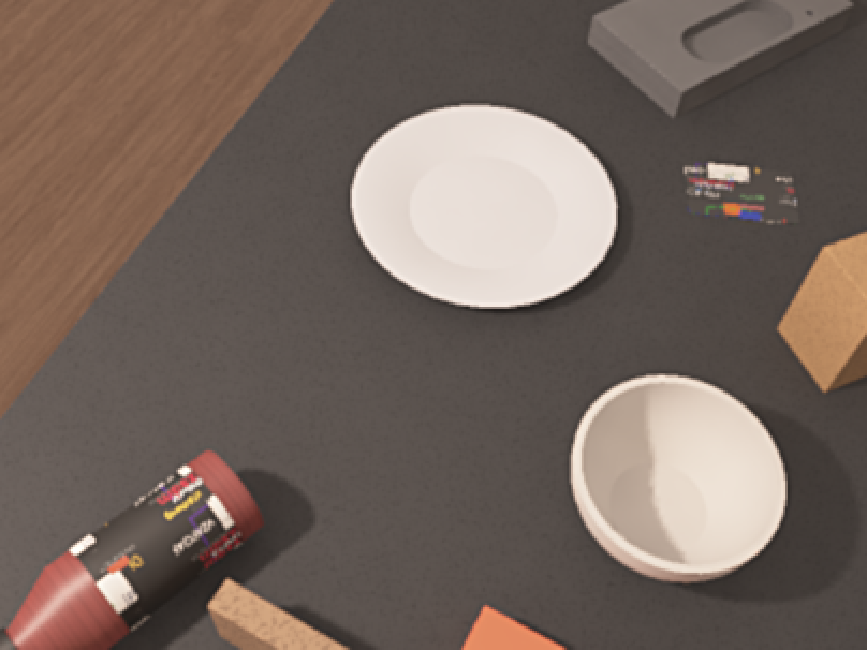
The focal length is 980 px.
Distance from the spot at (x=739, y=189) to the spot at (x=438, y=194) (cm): 23.6 centimeters
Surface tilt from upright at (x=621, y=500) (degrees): 88°
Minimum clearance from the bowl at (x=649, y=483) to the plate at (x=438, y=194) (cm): 10.1 centimeters
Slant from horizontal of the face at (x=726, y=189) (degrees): 0°
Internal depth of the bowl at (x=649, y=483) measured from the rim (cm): 5.4 centimeters
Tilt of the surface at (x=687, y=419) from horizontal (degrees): 65°
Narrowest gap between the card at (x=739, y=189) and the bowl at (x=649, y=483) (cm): 19.2 centimeters
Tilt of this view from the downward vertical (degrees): 34°
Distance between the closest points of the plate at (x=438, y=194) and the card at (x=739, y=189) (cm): 6.3 centimeters
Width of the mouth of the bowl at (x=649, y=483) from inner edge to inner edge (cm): 11.2 centimeters
